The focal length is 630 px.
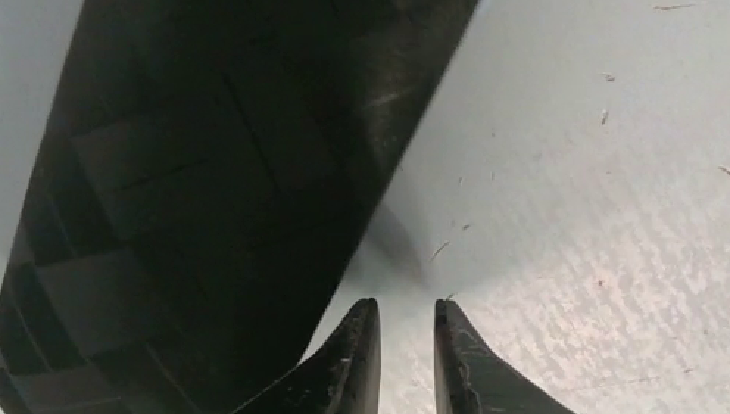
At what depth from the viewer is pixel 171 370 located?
0.13 meters

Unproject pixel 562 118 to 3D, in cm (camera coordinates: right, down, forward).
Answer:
(4.5, -2.0, 14.2)

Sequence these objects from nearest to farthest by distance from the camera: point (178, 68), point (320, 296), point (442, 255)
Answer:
1. point (178, 68)
2. point (320, 296)
3. point (442, 255)

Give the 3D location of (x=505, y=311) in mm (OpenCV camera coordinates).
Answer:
(36, 26, 157)

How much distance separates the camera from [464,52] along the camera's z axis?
5.50 inches

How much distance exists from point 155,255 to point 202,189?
0.01 meters

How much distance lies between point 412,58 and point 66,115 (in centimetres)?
6.3

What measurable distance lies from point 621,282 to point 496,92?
57 mm

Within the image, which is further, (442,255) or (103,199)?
(442,255)

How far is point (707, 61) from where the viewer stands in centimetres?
13.5

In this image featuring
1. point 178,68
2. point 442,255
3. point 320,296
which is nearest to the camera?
point 178,68

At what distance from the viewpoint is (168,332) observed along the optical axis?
0.12 m

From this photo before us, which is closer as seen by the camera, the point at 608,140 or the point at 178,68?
the point at 178,68

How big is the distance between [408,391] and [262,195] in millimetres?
77

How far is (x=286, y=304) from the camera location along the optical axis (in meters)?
0.13

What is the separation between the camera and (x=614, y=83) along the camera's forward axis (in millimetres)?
139

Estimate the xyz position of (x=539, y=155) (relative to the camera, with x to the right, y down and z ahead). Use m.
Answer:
(0.041, -0.012, 0.145)

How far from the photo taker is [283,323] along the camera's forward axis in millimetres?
127

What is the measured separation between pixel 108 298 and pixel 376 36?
0.07 meters

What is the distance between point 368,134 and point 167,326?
0.175 feet

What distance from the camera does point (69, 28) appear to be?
0.483 feet

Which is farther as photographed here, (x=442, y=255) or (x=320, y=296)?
(x=442, y=255)

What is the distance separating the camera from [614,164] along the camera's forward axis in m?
0.14
